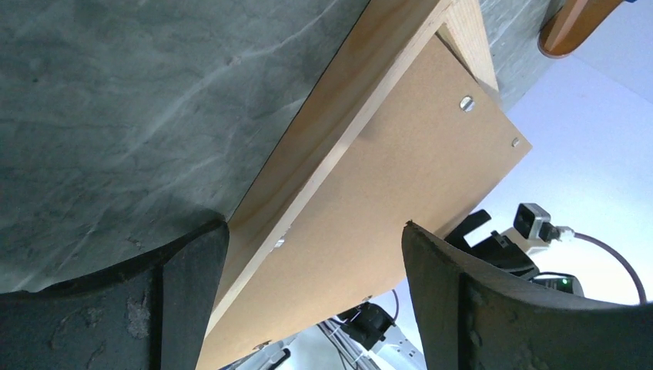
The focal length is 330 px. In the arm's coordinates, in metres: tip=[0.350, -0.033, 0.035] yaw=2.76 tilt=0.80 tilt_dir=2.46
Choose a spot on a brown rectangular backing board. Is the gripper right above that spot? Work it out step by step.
Brown rectangular backing board: pixel (431, 154)
Where the gripper would land: (270, 184)
Offset right in the image: about 0.106 m
Offset up in the image: about -0.053 m (measured in the arm's xy plane; from this camera angle, the point appears above the landing spot)
Image right, in the arm's axes = (cos(yaw), sin(yaw)) = (cos(2.76), sin(2.76)) = (-0.928, 0.372)
Image up, in the arm's axes = (-sin(yaw), cos(yaw)) = (-0.372, -0.928)
Move = offset right * image right + offset up * image up = 0.106 * (-0.928, 0.372) + (-0.053) * (-0.372, -0.928) = (-0.079, 0.089) m
Target = tip + move = (0.350, -0.033) + (-0.079, 0.089) = (0.271, 0.056) m
Length of the move = sqrt((-0.079)^2 + 0.089^2) = 0.119 m
Lined up (within 0.02 m)? 0.119 >= 0.02, so no
